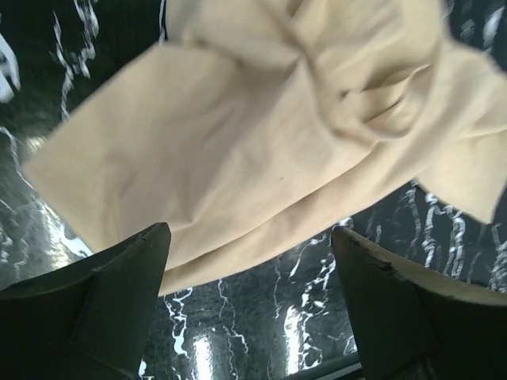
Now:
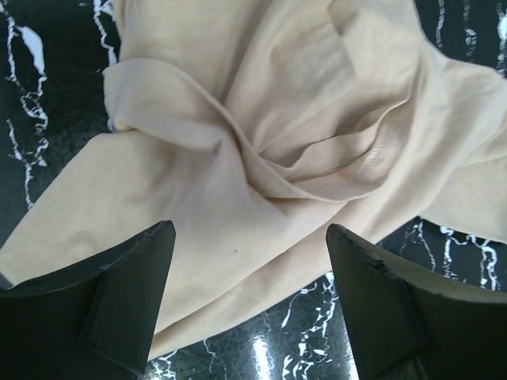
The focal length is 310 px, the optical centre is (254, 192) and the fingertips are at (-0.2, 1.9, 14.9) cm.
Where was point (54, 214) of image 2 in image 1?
[95, 127]
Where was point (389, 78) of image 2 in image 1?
[418, 42]
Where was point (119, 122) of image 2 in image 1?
[189, 31]
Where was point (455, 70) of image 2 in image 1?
[458, 52]
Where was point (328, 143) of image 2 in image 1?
[360, 95]
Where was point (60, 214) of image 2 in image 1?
[102, 127]
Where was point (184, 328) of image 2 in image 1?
[211, 261]
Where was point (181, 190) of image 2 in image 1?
[240, 111]
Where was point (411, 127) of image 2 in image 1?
[428, 91]
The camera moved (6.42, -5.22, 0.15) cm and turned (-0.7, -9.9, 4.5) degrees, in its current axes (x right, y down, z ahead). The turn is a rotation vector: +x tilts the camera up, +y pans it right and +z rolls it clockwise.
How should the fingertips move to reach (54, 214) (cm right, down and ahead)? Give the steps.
Same point in image 1: (95, 127)
Lens distortion: small
With the camera's turn undone = (95, 127) rotated by (0.7, 9.9, -4.5) degrees = (153, 138)
Disparity in x = 153 - 54 = 99 px
Pixels from centre = 153 - 254 = -101 px
Depth = (focal length * move right - pixels from centre * move ahead) / disparity = (310 * 6.42 - (-101) * 0.15) / 99 = (1990.2 - (-15.15)) / 99 = 2005.35 / 99 = 20.3 cm
Right of the camera ~ -13.3 cm
Down from the camera ~ 1.5 cm
From the fingertips = (right, down, depth) - fingertips = (-13.3, 1.5, 20.3) - (-0.2, 1.9, 14.9) = (-13.1, -0.4, 5.4) cm
Between the fingers? no
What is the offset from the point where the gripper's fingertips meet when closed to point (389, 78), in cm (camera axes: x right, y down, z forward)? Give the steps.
Same point in image 1: (418, 42)
Lens distortion: small
With the camera's turn undone = (418, 42) rotated by (0.7, 9.9, -4.5) degrees = (481, 3)
Disparity in x = 481 - 389 = 92 px
Pixels from centre = 481 - 254 = 227 px
Depth = (focal length * move right - pixels from centre * move ahead) / disparity = (310 * 6.42 - 227 * 0.15) / 92 = (1990.2 - 34.05) / 92 = 1956.15 / 92 = 21.3 cm
Right of the camera = (x - centre x) * depth / focal length = (389 - 254) * 21.3 / 310 = 9.3 cm
Down from the camera = (y - centre y) * depth / focal length = (78 - 192) * 21.3 / 310 = -7.8 cm
From the fingertips = (right, down, depth) - fingertips = (9.3, -7.8, 21.3) - (-0.2, 1.9, 14.9) = (9.5, -9.7, 6.4) cm
Between the fingers? no
